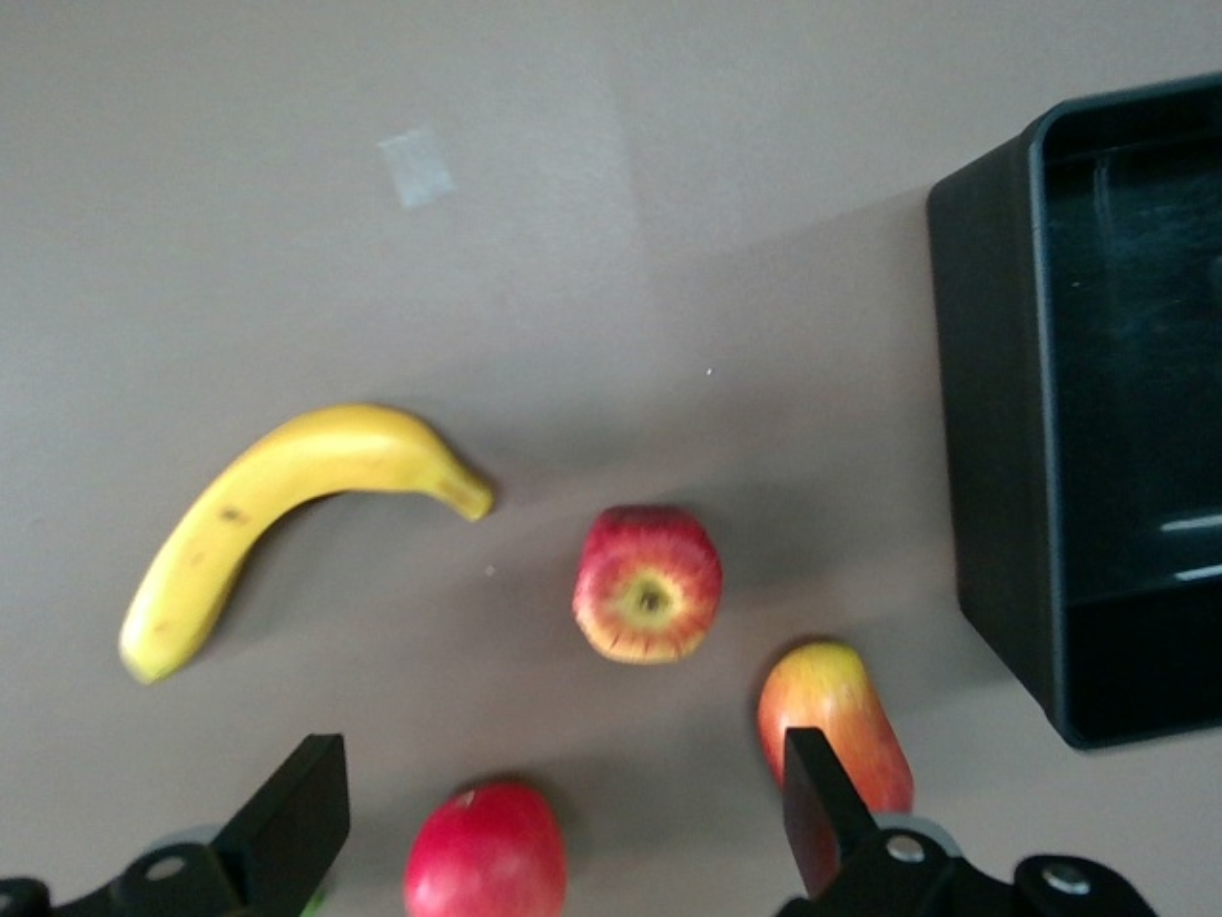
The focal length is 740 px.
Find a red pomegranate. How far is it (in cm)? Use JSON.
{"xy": [485, 854], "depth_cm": 34.3}
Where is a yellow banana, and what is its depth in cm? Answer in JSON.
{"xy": [287, 505], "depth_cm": 32.5}
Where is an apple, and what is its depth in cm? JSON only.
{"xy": [648, 585], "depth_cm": 31.1}
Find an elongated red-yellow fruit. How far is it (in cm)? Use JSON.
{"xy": [831, 707], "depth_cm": 34.4}
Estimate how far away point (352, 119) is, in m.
0.319
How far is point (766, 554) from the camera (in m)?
0.371
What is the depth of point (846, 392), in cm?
35.4
